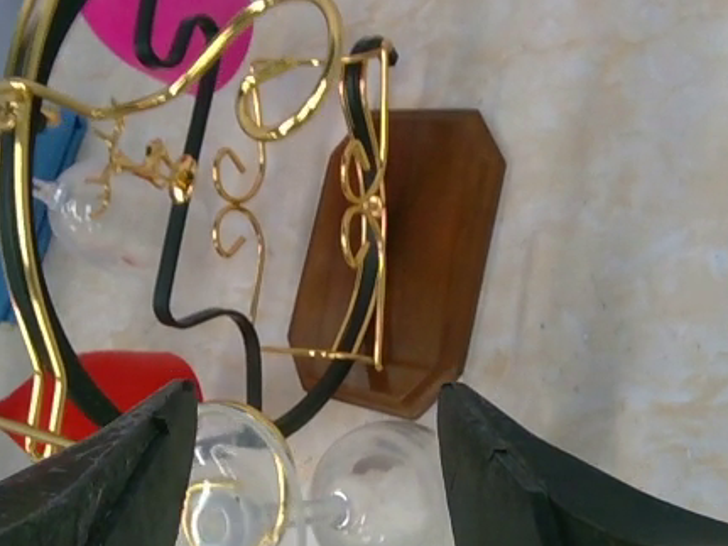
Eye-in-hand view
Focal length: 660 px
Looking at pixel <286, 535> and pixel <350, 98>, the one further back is pixel <350, 98>.
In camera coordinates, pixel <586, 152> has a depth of 42.7 cm.
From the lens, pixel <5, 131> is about 23.3 cm away.
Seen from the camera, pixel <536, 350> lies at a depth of 41.3 cm.
